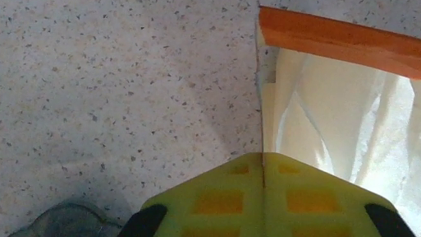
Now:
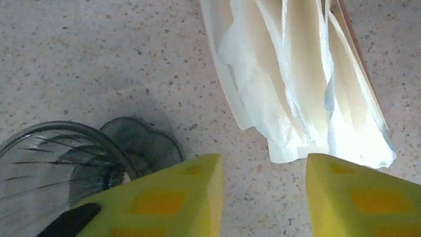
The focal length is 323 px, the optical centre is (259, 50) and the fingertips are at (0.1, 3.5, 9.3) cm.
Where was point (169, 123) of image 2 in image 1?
[129, 207]
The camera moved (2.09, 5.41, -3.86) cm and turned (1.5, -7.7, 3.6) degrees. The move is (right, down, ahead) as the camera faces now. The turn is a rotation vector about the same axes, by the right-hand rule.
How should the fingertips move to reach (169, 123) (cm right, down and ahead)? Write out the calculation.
Same point in image 1: (129, 207)
Lens distortion: small
Corrected for the turn = (129, 207) rotated by (-1.5, 7.7, -3.6) degrees = (186, 217)
Disparity in y = 217 - 123 = 94 px
Pixels from centre = 217 - 50 = 167 px
Depth = (focal length × move down - pixels from centre × move ahead) / disparity = (323 × 5.41 - 167 × (-3.86)) / 94 = (1747.43 - (-644.62)) / 94 = 2392.05 / 94 = 25.4 cm
Right of the camera = (x - centre x) × depth / focal length = (169 - 259) × 25.4 / 323 = -7.1 cm
Down from the camera = (y - centre y) × depth / focal length = (123 - 50) × 25.4 / 323 = 5.7 cm
From the fingertips = (right, down, depth) - fingertips = (-7.1, 5.7, 25.4) - (0.1, 3.5, 9.3) = (-7.2, 2.2, 16.1) cm
Between the fingers? no
